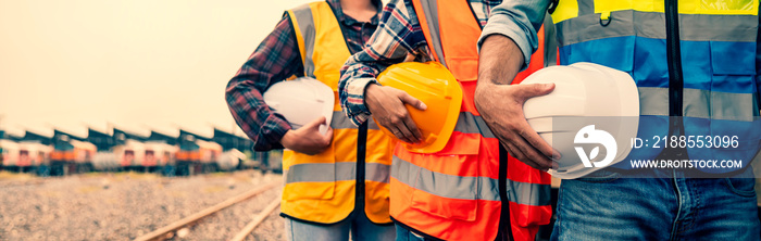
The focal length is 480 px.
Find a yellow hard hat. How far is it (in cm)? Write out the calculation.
Position in the image: (432, 96)
Edge pixels: (412, 62), (445, 144)
Size in pixels = √((445 - 412)² + (144 - 62)²) = 88 px
Actual size ≈ 22.5 cm
Distance = focal length × actual size / size in pixels = 480 × 22.5 / 88 = 122.7 cm
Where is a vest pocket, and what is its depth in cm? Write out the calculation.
Position in the image: (449, 180)
Edge pixels: (437, 215), (464, 135)
Size in pixels = √((464 - 437)² + (215 - 135)²) = 84 px
Actual size ≈ 21.0 cm
Distance = focal length × actual size / size in pixels = 480 × 21.0 / 84 = 120.0 cm
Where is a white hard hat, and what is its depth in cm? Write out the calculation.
Position in the image: (585, 115)
Edge pixels: (560, 66), (609, 165)
Size in pixels = √((609 - 560)² + (165 - 66)²) = 110 px
Actual size ≈ 22.1 cm
Distance = focal length × actual size / size in pixels = 480 × 22.1 / 110 = 96.4 cm
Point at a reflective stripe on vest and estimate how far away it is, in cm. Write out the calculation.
Position in the image: (466, 185)
Edge pixels: (391, 170), (549, 199)
Size in pixels = √((549 - 391)² + (199 - 170)²) = 161 px
Actual size ≈ 39.9 cm
Distance = focal length × actual size / size in pixels = 480 × 39.9 / 161 = 119.0 cm
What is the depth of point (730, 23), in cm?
98.2
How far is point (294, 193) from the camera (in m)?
1.792
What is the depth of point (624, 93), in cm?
96.7
